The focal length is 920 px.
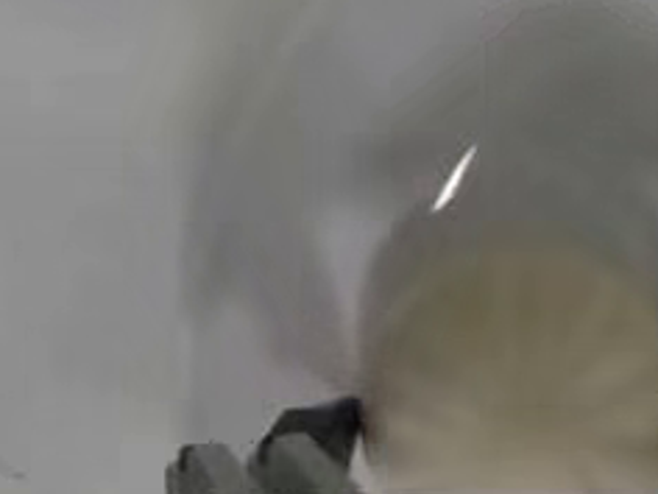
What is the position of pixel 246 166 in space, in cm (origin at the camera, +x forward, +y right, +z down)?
(24.1, -2.0, -2.1)

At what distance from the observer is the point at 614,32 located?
0.717 ft

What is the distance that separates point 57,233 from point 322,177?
0.07 metres

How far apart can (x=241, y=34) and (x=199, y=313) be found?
0.240 ft

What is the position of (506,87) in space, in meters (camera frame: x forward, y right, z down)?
(0.225, 0.045, -0.040)

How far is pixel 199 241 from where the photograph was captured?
24.7cm

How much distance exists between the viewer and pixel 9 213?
0.26 m

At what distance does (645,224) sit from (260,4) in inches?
4.48

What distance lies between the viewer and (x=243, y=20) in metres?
0.24

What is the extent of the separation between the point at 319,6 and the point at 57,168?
8.1 cm

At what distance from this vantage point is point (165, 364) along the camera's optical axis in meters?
0.25

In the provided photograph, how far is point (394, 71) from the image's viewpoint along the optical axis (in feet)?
0.75

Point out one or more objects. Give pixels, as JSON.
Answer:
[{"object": "smooth cream baozi", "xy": [519, 369]}]

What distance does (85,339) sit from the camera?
258 millimetres

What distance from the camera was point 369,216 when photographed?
23.7 centimetres
